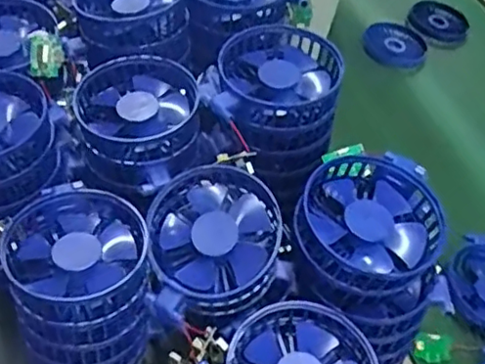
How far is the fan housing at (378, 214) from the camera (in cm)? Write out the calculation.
Endpoints: (293, 224), (446, 224)
Real span ~ 10.1 cm
Apparent span = 446 - 293 = 153 px
Focal length ~ 600 px
Distance from the camera = focal length * real span / apparent span = 600 * 10.1 / 153 = 39.6 cm
